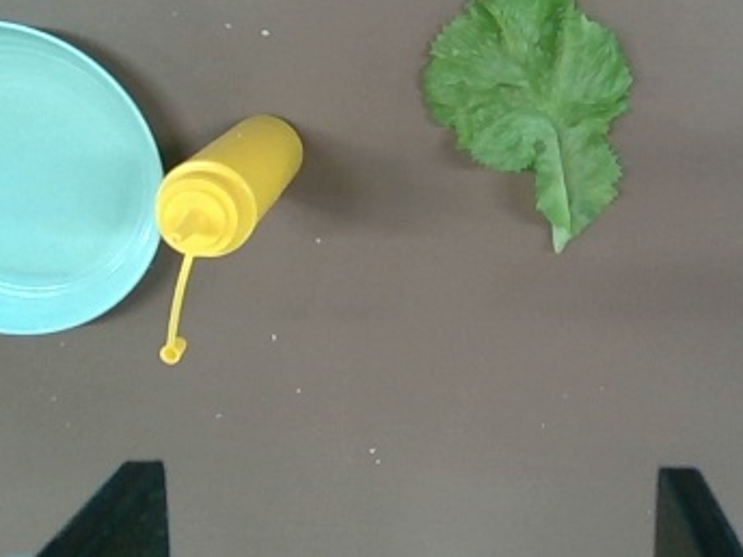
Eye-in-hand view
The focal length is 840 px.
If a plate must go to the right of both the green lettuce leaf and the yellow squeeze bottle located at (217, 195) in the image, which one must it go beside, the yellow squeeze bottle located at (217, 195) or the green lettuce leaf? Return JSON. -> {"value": "the green lettuce leaf"}
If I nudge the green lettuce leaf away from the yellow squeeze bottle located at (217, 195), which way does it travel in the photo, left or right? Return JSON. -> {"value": "right"}
